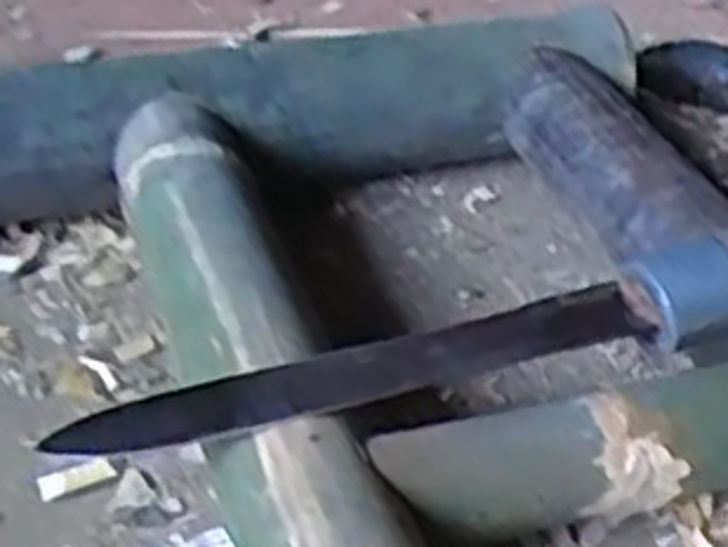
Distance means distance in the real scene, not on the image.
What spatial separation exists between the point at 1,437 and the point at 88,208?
0.153m

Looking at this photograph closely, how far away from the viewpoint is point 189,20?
0.948 m

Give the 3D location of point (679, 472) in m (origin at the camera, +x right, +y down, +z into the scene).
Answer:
(0.111, 0.070, 0.486)

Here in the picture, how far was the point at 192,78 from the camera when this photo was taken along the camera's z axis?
70.0 centimetres

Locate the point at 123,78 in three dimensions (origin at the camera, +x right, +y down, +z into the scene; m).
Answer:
(-0.112, -0.091, 0.691)

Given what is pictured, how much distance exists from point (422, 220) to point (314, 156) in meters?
0.062

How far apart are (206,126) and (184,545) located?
22.3 centimetres

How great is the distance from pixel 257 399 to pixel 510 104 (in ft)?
0.914

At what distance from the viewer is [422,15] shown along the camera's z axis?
0.913 m

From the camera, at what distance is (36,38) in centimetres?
95.3

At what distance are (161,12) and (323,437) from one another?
557mm

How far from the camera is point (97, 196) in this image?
69.1 cm

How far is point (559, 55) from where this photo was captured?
70.7 cm

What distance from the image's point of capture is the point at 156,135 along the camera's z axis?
0.663 metres

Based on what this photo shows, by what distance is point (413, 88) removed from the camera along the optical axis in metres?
0.703

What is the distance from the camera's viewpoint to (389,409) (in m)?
0.483

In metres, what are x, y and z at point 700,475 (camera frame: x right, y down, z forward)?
(0.121, 0.072, 0.492)

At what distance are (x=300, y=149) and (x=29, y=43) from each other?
1.056 feet
